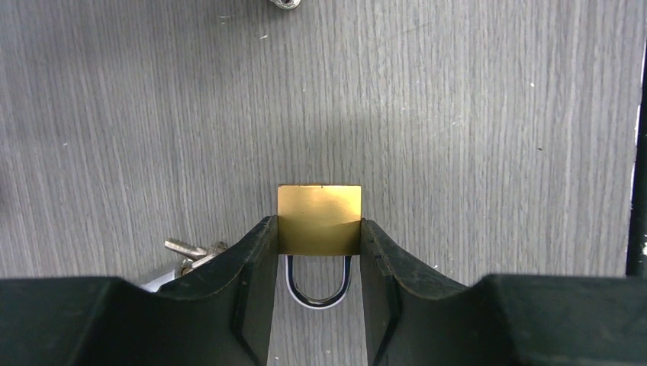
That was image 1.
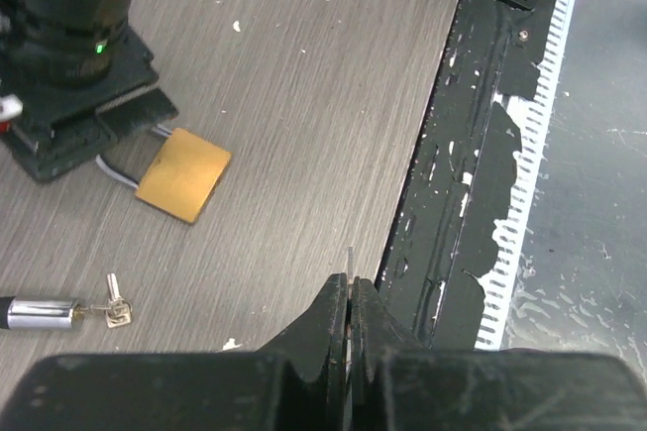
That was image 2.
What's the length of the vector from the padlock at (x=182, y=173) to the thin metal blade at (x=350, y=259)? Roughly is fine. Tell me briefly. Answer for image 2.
Just about 0.15 meters.
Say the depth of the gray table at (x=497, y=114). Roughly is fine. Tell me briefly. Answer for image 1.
0.16 meters from the camera.
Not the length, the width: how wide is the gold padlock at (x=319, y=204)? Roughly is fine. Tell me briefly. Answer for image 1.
Best guess: 0.04 meters.
